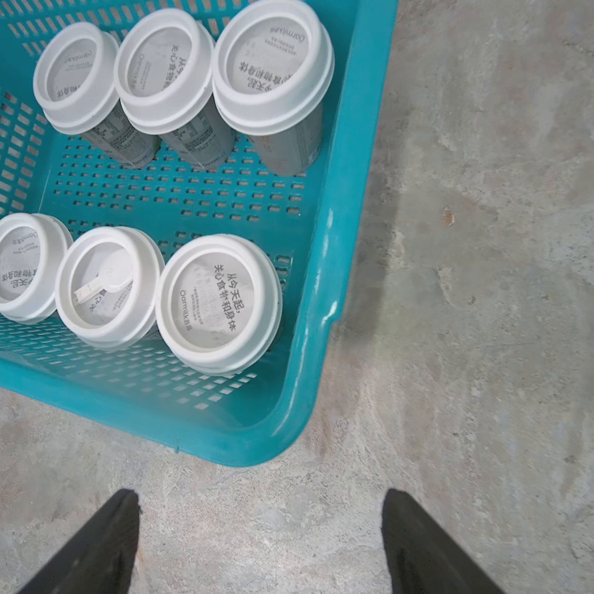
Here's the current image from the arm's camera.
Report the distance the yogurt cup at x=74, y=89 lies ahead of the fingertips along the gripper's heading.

22.1 centimetres

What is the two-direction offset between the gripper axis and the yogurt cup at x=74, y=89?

13.9 centimetres to the left, 11.5 centimetres up

